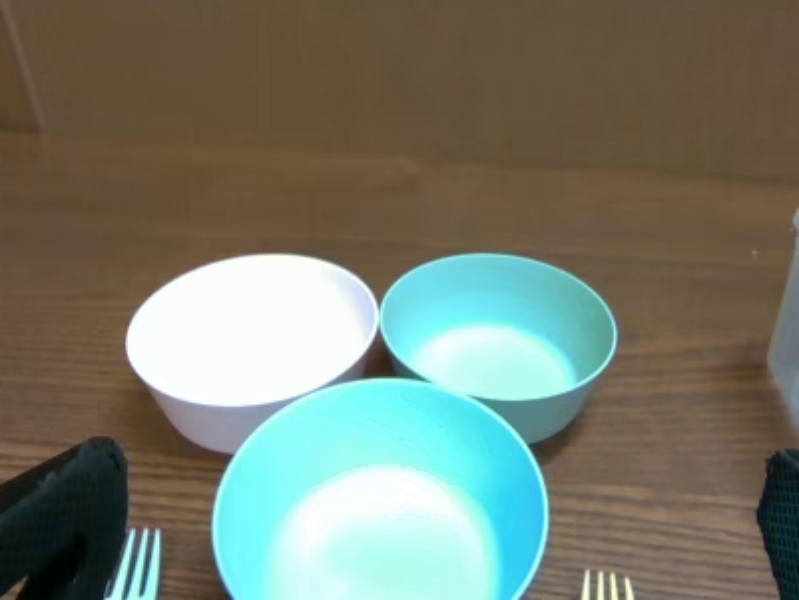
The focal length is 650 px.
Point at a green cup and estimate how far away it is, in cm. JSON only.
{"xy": [499, 327], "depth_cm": 38.6}
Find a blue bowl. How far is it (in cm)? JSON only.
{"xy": [379, 507], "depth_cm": 27.7}
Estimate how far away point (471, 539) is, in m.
0.27
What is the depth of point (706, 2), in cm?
53.6
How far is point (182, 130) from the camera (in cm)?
62.7
